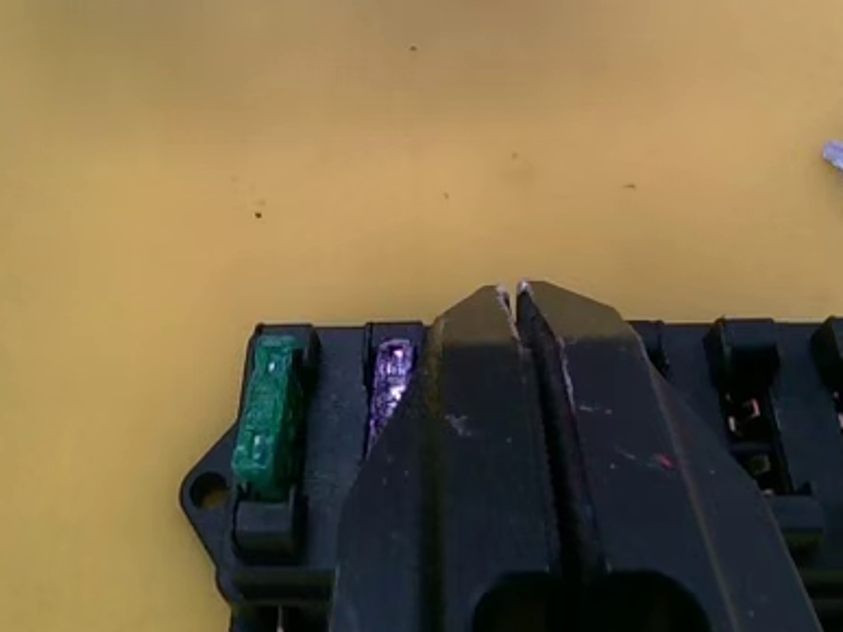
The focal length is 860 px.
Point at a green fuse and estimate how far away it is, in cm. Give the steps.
Pixel: (273, 408)
Edges: (260, 500), (280, 336)
Size in pixels = √((280 - 260)² + (500 - 336)²) = 165 px
Actual size ≈ 2.4 cm
Distance from the camera = focal length · actual size / size in pixels = 860 · 2.4 / 165 = 12.5 cm
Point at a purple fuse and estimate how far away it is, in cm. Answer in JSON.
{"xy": [393, 362], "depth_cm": 13.3}
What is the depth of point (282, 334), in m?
0.13
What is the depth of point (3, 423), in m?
0.14
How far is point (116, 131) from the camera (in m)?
0.17
